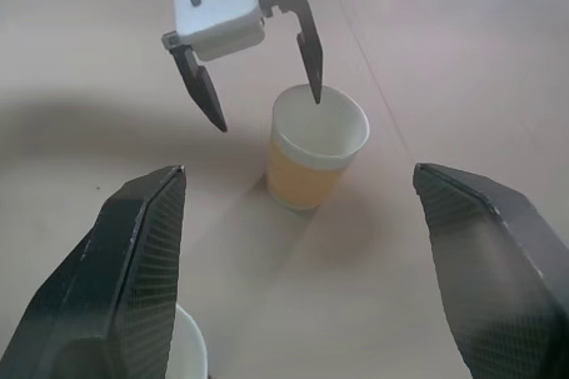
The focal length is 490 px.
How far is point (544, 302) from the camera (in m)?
0.06
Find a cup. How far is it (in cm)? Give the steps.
Location: (333, 138)
Edges: (270, 191), (341, 93)
Span in pixels = √((341 − 270)² + (191 − 93)²) = 121 px
Real span ≈ 9.8 cm
Distance = focal length × real span / span in pixels = 490 × 9.8 / 121 = 39.7 cm
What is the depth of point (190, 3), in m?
0.27
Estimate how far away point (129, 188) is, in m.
0.09
